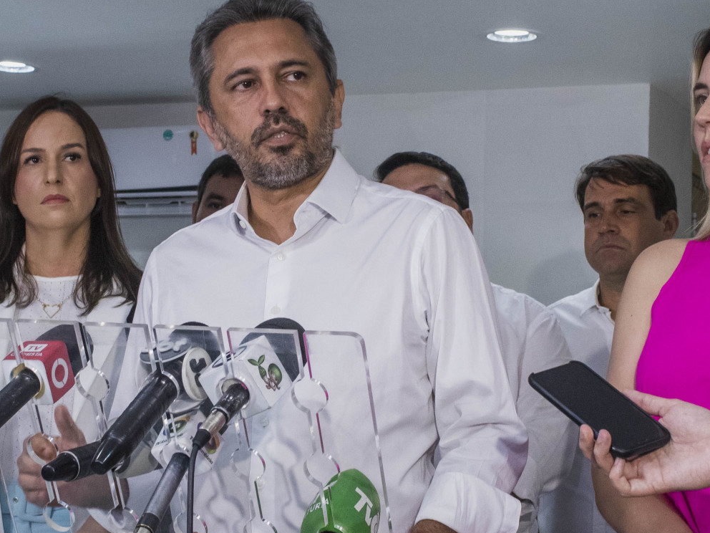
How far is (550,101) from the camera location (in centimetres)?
490

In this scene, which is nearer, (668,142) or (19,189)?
(19,189)

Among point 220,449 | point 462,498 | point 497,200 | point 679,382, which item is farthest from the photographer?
point 497,200

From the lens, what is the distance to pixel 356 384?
109 centimetres

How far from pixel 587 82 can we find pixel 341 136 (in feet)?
3.56

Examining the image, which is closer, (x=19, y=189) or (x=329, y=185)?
(x=329, y=185)

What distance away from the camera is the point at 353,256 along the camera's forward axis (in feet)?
5.39

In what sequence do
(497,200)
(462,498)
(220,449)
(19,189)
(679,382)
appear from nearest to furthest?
(220,449) < (462,498) < (679,382) < (19,189) < (497,200)

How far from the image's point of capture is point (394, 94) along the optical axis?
16.6ft

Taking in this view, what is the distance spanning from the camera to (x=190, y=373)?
110cm

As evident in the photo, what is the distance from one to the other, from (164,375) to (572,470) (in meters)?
1.95

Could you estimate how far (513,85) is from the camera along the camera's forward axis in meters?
4.89

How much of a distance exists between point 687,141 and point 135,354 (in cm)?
461

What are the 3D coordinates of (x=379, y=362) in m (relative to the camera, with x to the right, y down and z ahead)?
(0.03, 0.13, 1.59)

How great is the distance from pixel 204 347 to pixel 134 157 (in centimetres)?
417

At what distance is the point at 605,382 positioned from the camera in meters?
1.31

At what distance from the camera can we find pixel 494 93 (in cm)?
497

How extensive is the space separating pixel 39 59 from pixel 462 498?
11.5 feet

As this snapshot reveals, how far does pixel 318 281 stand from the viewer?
165 cm

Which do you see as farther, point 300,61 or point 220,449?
point 300,61

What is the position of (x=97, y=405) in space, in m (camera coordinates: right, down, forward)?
(-0.26, 0.14, 1.15)

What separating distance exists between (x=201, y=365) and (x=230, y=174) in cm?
242

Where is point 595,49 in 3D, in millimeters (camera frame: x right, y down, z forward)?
(832, -754, 4194)
